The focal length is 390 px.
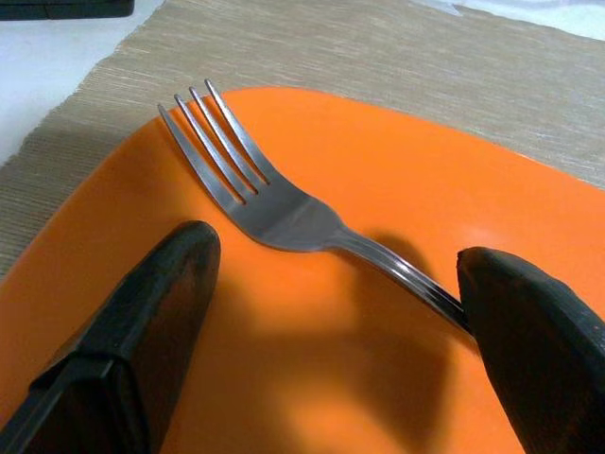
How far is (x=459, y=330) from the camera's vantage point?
0.336ft

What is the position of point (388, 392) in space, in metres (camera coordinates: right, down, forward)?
(0.020, 0.040, 0.093)

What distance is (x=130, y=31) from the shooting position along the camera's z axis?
20.4 cm

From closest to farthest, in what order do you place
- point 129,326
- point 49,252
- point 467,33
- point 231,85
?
point 129,326
point 49,252
point 231,85
point 467,33

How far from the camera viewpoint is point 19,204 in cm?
12.0

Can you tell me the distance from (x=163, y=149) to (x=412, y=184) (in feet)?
0.28

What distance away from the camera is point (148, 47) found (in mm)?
196

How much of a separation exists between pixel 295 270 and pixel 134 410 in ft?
0.18

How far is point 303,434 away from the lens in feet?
0.28

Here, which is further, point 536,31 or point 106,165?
point 536,31

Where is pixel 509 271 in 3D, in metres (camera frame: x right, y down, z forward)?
(0.043, 0.010, 0.081)

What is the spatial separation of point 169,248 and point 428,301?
0.222ft

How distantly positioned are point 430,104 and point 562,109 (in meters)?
0.09

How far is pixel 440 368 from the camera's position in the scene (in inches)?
3.80

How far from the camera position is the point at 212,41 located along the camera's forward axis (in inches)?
8.21

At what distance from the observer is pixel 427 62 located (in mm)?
230

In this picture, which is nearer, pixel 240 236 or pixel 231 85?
pixel 240 236

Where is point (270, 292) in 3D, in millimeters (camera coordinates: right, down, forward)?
(-10, 18, 104)

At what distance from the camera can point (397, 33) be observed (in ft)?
0.81

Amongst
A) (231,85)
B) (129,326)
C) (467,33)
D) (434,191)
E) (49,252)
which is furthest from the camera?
(467,33)

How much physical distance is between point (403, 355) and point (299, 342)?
1.06 inches

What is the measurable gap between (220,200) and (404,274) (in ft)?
0.19
